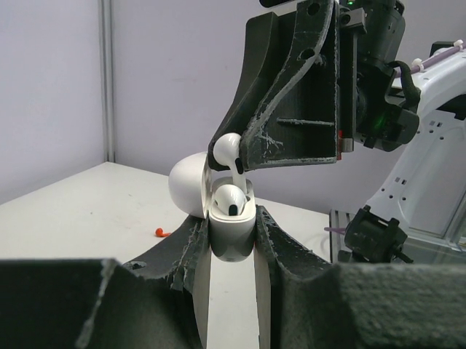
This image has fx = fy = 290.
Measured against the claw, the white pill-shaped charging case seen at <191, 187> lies left.
